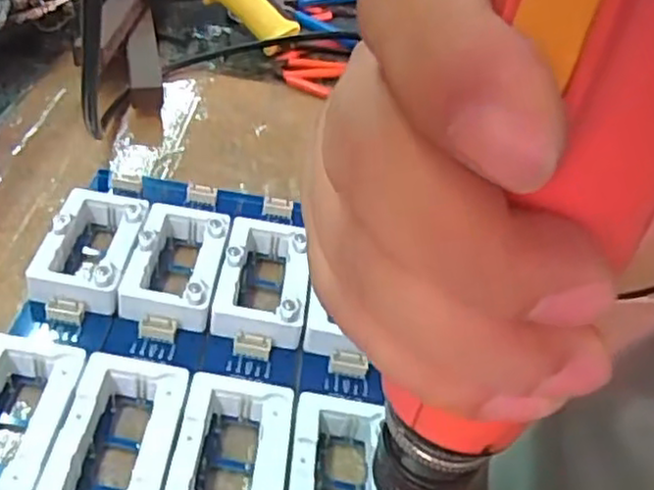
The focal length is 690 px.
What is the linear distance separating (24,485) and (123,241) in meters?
0.12

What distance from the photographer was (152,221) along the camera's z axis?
33.4 centimetres

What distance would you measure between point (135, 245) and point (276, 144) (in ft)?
0.44

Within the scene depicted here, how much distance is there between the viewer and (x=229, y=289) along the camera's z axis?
1.010 feet

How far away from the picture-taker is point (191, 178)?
1.261 ft

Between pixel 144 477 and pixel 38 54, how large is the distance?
1.084 ft

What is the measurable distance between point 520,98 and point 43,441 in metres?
0.21

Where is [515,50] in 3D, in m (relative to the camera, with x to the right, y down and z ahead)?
(0.027, -0.028, 0.100)

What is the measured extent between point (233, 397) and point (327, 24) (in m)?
0.36

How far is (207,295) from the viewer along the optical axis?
0.30 m

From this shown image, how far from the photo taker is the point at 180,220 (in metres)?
0.34

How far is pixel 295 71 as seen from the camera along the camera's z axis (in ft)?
1.57

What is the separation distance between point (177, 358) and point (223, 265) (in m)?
0.04

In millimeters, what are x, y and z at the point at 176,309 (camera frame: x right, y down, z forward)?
(-65, 27, 298)

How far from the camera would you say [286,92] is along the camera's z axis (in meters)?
0.47

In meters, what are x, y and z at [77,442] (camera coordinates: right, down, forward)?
(-0.088, 0.069, 0.248)

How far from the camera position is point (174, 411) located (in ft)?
0.87

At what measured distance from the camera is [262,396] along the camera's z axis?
10.83 inches
